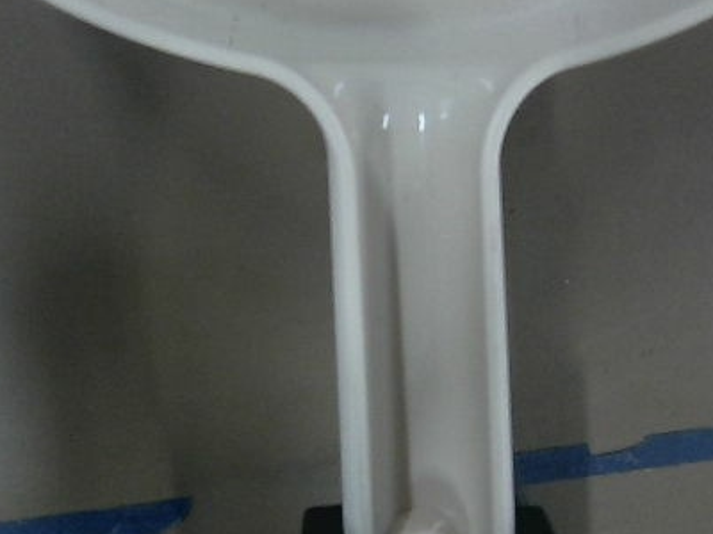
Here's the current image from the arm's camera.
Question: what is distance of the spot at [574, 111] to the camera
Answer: 21.2 cm

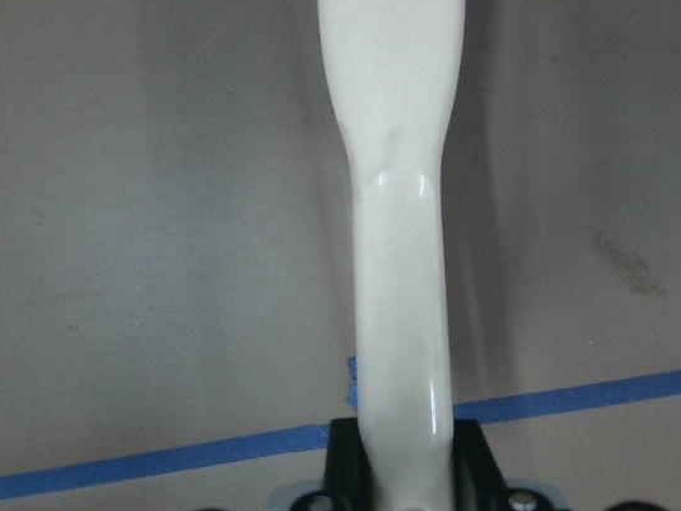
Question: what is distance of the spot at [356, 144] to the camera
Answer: 14.6 cm

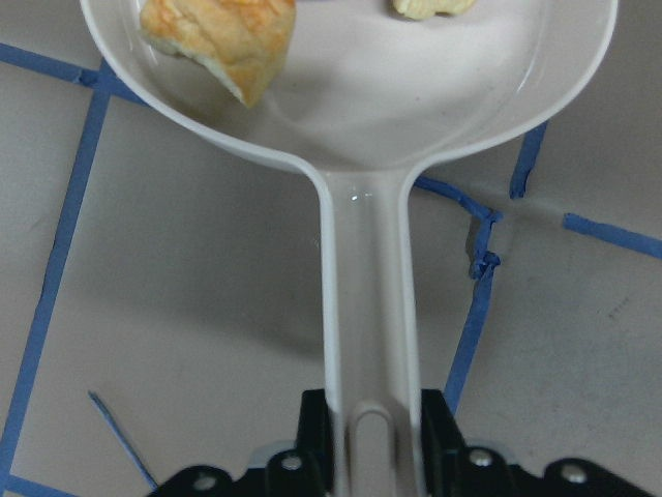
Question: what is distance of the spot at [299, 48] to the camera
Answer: 22.8 cm

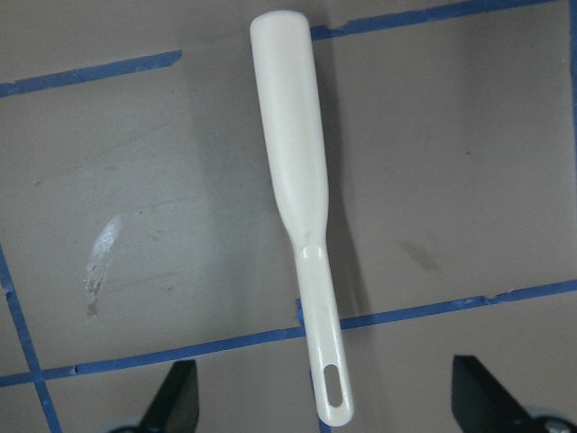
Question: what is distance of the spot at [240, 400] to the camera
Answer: 35.8 cm

